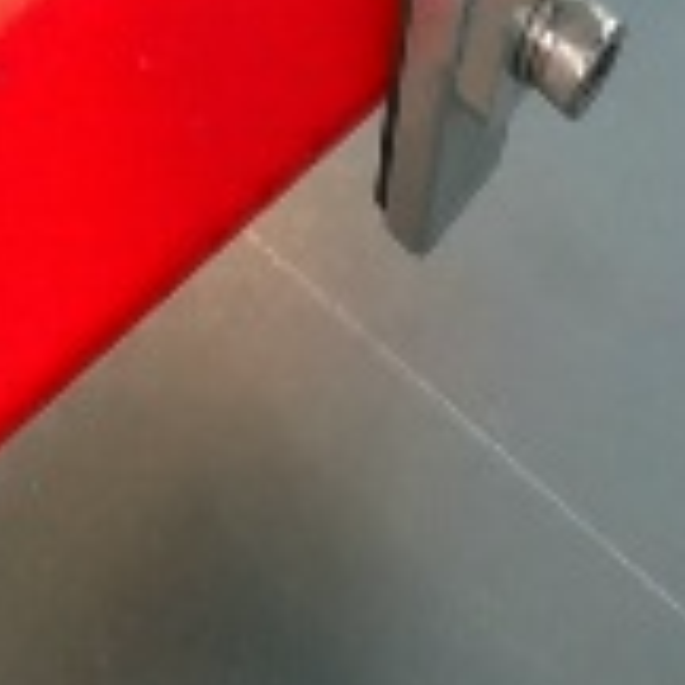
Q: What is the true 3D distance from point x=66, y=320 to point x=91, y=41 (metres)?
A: 0.025 meters
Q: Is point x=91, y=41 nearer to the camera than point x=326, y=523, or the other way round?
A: point x=91, y=41
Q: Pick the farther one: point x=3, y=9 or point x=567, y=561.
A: point x=567, y=561
